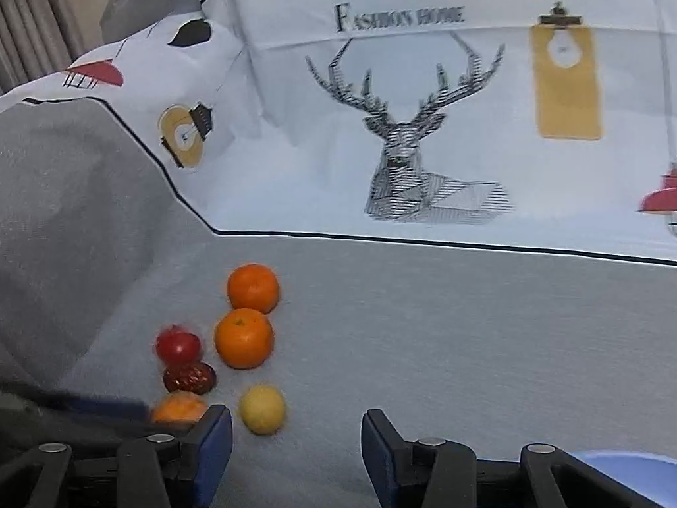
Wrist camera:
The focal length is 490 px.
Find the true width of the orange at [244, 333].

3.7 cm

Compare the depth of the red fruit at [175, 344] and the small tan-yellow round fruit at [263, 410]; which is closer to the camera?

The small tan-yellow round fruit

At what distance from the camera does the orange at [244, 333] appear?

29.6 cm

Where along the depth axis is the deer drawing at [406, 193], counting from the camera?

40.7 cm

